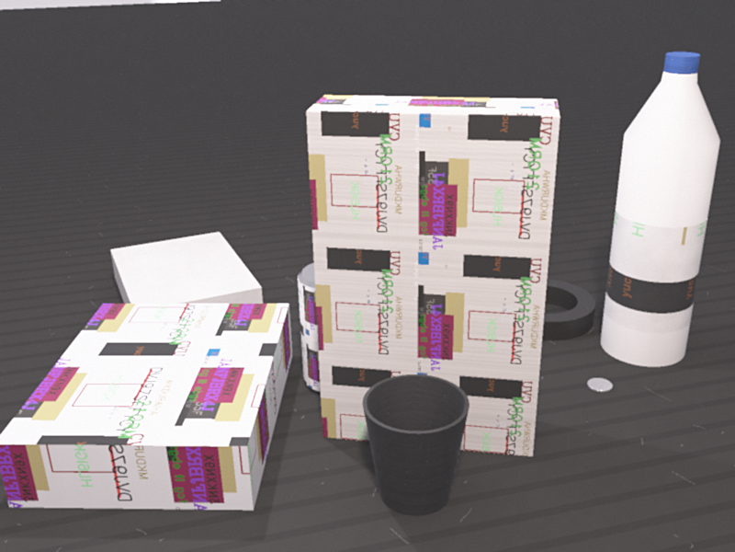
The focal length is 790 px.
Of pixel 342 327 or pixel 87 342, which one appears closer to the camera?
pixel 342 327

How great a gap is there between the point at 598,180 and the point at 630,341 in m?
0.650

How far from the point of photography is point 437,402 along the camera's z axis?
2.143 feet

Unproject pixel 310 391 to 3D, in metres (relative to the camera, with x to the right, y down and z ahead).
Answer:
(-0.058, 0.116, 0.797)

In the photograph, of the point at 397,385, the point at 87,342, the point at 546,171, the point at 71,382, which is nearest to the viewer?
the point at 546,171

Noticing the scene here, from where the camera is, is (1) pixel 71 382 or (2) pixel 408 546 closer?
(2) pixel 408 546

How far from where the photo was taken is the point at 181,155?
1621mm

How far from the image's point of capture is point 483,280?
0.633 meters

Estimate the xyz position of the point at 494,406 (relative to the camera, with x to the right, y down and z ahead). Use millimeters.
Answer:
(109, 111, 679)

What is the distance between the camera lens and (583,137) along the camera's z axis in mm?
1694

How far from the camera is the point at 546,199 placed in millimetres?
597

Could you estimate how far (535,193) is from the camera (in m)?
0.597

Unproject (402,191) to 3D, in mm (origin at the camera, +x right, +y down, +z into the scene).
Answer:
(27, -65, 615)

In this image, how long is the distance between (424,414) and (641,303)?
0.935ft

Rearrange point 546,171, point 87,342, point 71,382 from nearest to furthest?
point 546,171 → point 71,382 → point 87,342

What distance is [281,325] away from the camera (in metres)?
0.792

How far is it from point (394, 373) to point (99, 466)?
0.823 ft

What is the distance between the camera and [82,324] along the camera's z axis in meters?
0.941

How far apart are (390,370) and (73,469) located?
269mm

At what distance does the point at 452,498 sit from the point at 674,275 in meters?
0.329

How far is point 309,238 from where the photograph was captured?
3.879 ft

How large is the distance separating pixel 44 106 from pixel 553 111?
6.048 feet

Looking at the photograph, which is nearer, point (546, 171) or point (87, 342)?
point (546, 171)
